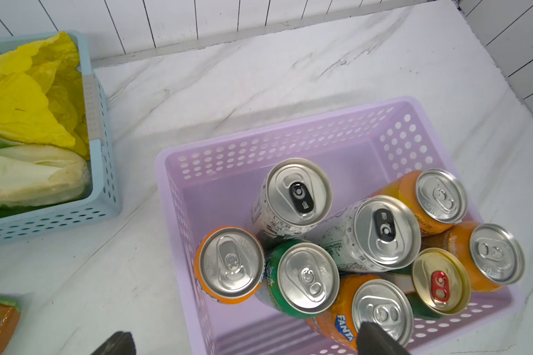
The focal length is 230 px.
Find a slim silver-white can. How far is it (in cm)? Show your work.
Position in the image: (295, 199)
Endpoints: (266, 177), (311, 228)
Size in pixels = sqrt((311 - 266)**2 + (228 - 177)**2) = 68 px
Actual size ~ 5.1 cm
Distance from the camera = focal length * actual size / size in pixels = 230 * 5.1 / 68 = 17.2 cm
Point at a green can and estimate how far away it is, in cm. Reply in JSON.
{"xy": [297, 289], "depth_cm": 19.0}
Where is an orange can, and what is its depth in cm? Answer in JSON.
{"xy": [431, 191], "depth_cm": 22.7}
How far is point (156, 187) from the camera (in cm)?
31.5
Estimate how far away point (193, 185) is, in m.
0.315
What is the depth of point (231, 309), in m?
0.285
